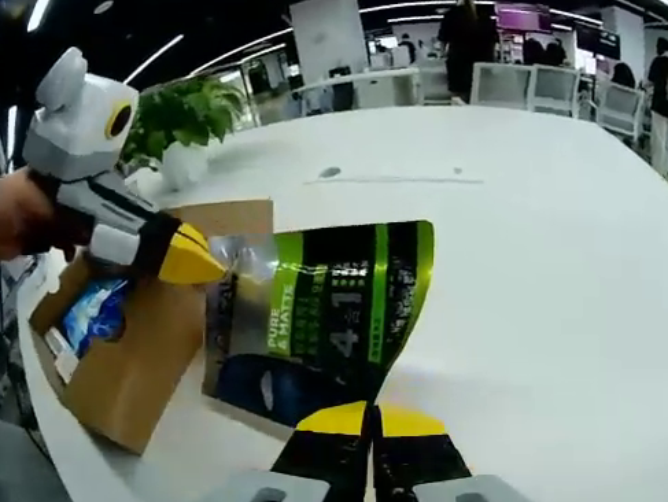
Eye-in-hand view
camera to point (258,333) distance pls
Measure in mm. 170 millimeters
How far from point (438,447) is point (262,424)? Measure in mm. 147 millimeters
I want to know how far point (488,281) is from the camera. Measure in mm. 222 millimeters
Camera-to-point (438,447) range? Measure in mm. 65 millimeters
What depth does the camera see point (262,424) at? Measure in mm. 171 millimeters
